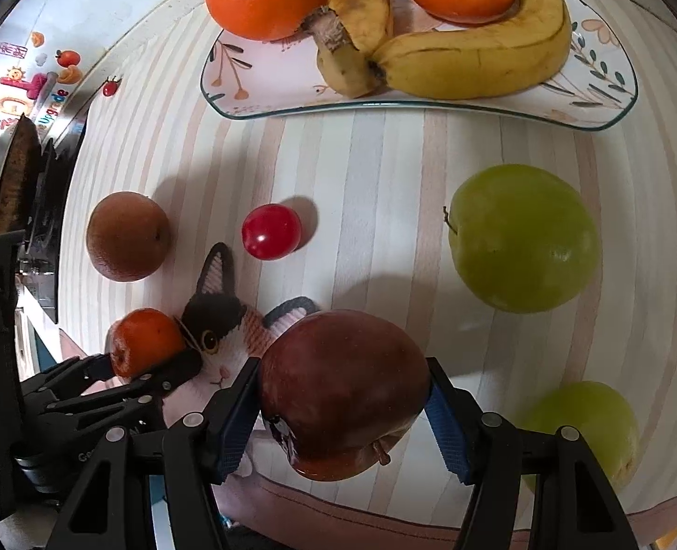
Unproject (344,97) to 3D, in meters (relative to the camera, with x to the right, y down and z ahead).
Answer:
(0.003, -0.083, 0.116)

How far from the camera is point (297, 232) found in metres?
0.137

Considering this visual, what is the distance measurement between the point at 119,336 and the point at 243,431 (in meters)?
0.120

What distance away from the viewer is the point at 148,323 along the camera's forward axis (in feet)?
0.483

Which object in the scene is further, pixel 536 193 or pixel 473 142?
pixel 473 142

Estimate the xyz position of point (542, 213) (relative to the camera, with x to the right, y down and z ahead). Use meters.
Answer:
(0.062, -0.020, 0.070)

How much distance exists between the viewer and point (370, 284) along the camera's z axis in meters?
0.136

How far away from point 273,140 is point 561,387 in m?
0.208

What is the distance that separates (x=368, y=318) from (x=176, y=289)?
0.153 meters

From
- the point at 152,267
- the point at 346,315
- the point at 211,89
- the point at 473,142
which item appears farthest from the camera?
the point at 152,267

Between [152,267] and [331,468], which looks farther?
[152,267]

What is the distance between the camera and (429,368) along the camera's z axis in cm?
10.0

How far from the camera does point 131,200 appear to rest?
0.490 feet

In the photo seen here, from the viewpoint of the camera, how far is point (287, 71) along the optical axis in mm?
150

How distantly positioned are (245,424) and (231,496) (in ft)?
0.526

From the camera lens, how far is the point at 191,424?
0.219 ft

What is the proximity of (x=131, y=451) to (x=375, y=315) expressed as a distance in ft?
0.379

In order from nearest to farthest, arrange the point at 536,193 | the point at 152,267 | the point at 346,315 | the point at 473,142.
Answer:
the point at 536,193 → the point at 346,315 → the point at 473,142 → the point at 152,267

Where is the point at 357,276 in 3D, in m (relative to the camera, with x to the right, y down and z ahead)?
(0.009, 0.001, 0.138)

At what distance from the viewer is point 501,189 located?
0.077 metres

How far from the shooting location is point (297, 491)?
0.480ft

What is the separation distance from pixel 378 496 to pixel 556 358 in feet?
0.402

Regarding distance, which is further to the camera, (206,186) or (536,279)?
(206,186)
